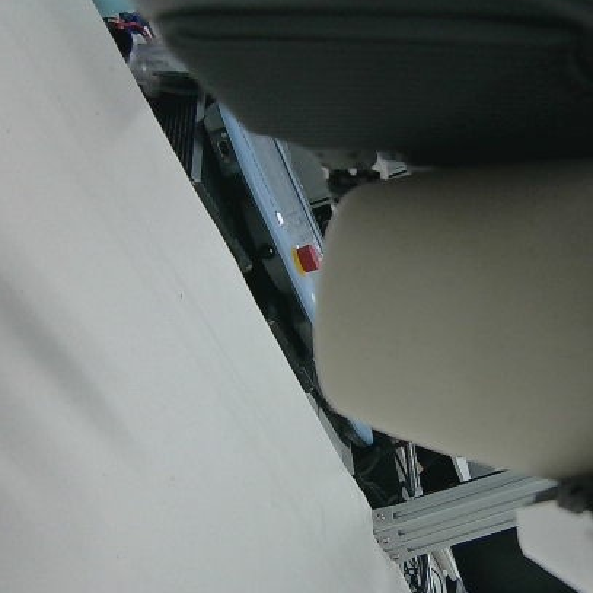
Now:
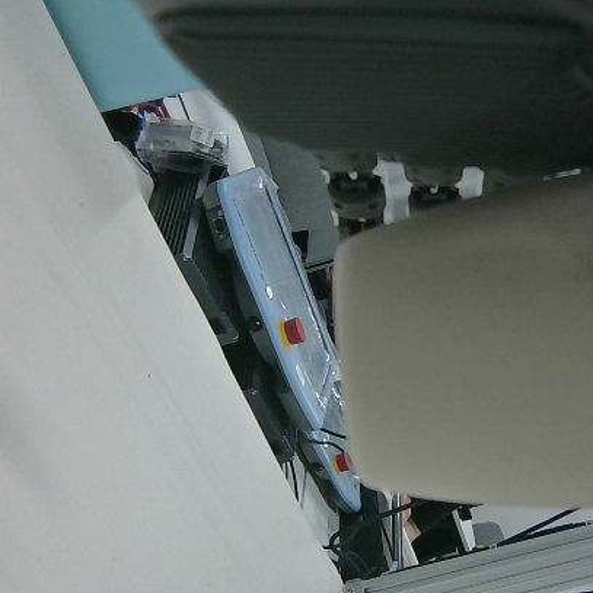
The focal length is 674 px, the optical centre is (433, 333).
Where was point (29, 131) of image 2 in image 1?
[38, 29]
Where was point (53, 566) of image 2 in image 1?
[118, 482]
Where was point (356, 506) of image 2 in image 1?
[368, 440]
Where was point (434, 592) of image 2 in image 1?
[464, 512]
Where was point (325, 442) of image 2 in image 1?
hidden
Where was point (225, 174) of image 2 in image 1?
hidden
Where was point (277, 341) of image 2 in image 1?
[292, 269]
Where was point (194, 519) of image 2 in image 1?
[238, 442]
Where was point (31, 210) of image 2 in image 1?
[50, 114]
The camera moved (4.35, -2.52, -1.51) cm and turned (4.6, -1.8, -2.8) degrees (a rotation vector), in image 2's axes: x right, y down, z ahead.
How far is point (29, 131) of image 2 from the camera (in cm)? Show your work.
Match in image 1: (38, 29)
Lens distortion: small
With the camera's turn undone = (38, 29) rotated by (-4.6, 1.8, 2.8) degrees = (91, 79)
Shift in x = 91 - 29 = 62 px
Pixels from centre = 91 - 433 = -342 px
Depth = (focal length * move right - pixels from centre * move ahead) / shift = (674 * 4.35 - (-342) * (-1.51)) / 62 = (2931.9 - 516.42) / 62 = 2415.48 / 62 = 39.0 cm
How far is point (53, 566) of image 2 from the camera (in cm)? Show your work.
Match in image 1: (118, 482)
Lens distortion: small
With the camera's turn undone = (118, 482) rotated by (-4.6, 1.8, 2.8) degrees = (129, 522)
Shift in x = 129 - 53 = 76 px
Pixels from centre = 129 - 433 = -304 px
Depth = (focal length * move right - pixels from centre * move ahead) / shift = (674 * 4.35 - (-304) * (-1.51)) / 76 = (2931.9 - 459.04) / 76 = 2472.86 / 76 = 32.5 cm
